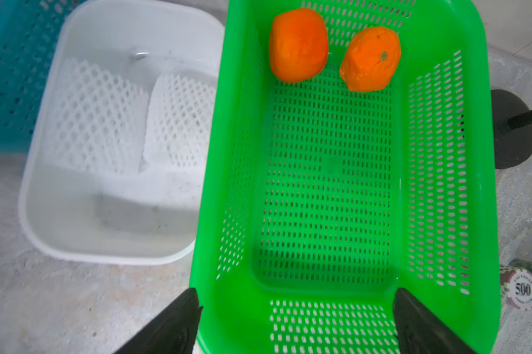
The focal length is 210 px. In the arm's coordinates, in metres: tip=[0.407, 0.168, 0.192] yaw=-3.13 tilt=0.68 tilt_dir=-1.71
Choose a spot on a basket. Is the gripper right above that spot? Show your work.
Basket: pixel (228, 160)
Where the gripper would land: (276, 250)
Error right in the image ≈ -0.047 m
Error up in the image ≈ 0.081 m
Image right, in the arm's axes = (cos(yaw), sin(yaw)) = (cos(-3.13), sin(-3.13)) = (-1.000, -0.012)
Image up, in the arm's axes = (-sin(yaw), cos(yaw)) = (0.012, -1.000)
Move = error right × image right + error up × image up = -0.047 × (-1.000, -0.012) + 0.081 × (0.012, -1.000) = (0.048, -0.080) m
New position = tip + move = (0.407, 0.168) + (0.048, -0.080) = (0.455, 0.088) m
Length of the move = √(0.048² + (-0.080)²) = 0.093 m
Lined up (within 0.02 m)? 0.093 ≥ 0.02, so no
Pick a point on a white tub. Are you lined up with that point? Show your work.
White tub: pixel (98, 232)
Where the gripper would land: (276, 250)
Error right in the image ≈ -0.200 m
Error up in the image ≈ 0.020 m
Image right, in the arm's axes = (cos(yaw), sin(yaw)) = (cos(-3.13), sin(-3.13)) = (-1.000, -0.012)
Image up, in the arm's axes = (-sin(yaw), cos(yaw)) = (0.012, -1.000)
Move = error right × image right + error up × image up = -0.200 × (-1.000, -0.012) + 0.020 × (0.012, -1.000) = (0.200, -0.018) m
New position = tip + move = (0.407, 0.168) + (0.200, -0.018) = (0.607, 0.150) m
Length of the move = √(0.200² + (-0.018)²) = 0.201 m
Lined up (within 0.02 m)? 0.201 ≥ 0.02, so no
